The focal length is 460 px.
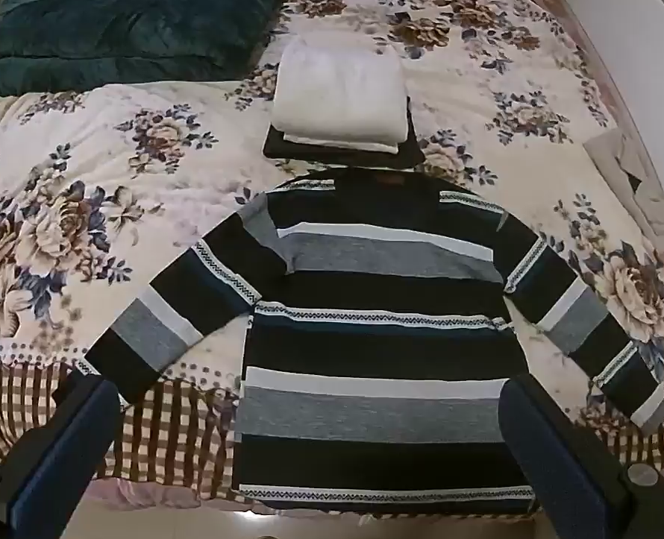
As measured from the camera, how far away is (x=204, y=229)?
27.76 inches

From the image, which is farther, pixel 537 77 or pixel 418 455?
pixel 537 77

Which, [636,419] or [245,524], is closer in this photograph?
[636,419]

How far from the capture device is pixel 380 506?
55.2 centimetres

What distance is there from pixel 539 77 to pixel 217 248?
2.751ft

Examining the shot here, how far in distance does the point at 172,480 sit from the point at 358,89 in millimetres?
675

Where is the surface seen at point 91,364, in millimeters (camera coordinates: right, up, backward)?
(-329, -137, -561)

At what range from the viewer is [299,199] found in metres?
0.73

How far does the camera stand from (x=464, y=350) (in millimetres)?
634

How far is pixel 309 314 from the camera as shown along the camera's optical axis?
641 mm

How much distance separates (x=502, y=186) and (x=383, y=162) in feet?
0.74

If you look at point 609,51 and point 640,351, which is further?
point 609,51

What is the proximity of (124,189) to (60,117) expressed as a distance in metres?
0.31

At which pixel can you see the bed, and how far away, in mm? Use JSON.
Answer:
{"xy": [66, 153], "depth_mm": 778}

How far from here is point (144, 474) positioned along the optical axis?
565 millimetres

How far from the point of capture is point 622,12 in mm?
956

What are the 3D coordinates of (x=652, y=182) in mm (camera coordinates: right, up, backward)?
(710, 178, -814)

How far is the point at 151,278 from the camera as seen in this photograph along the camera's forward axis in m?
0.65
